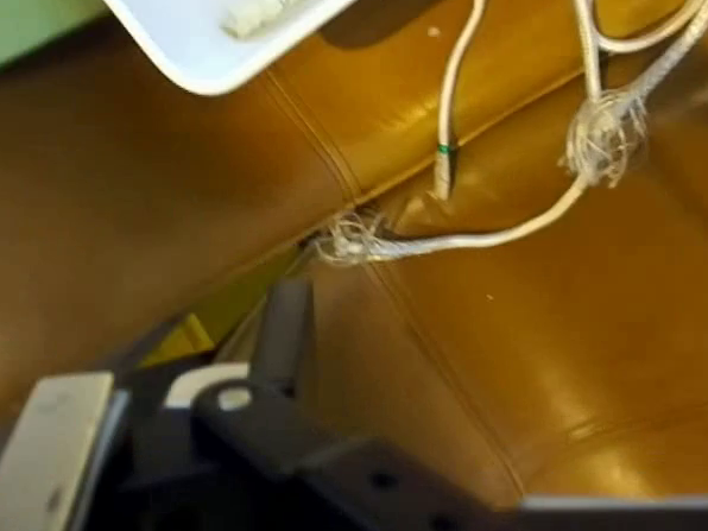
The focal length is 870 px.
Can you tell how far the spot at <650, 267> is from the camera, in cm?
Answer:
47.6 centimetres.
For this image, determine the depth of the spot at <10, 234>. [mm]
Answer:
373 millimetres.
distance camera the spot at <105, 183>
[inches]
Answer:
16.2 inches.
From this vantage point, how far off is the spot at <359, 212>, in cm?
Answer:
51.5 centimetres.
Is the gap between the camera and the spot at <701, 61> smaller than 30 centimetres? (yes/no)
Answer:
No.
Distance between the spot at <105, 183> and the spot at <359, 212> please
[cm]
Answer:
15.8 centimetres.
